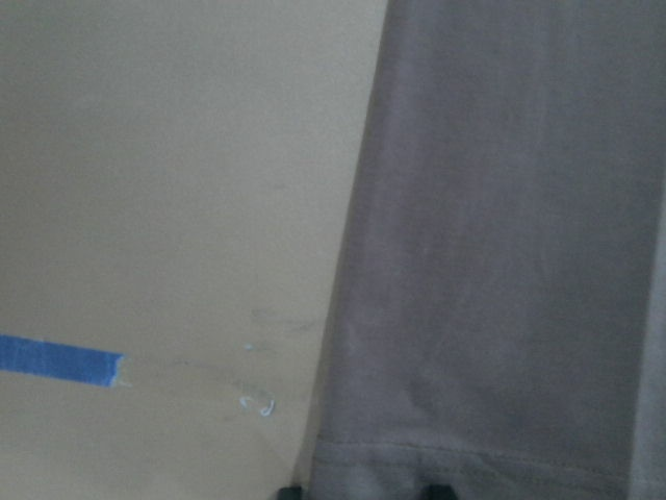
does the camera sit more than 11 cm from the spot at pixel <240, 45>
yes
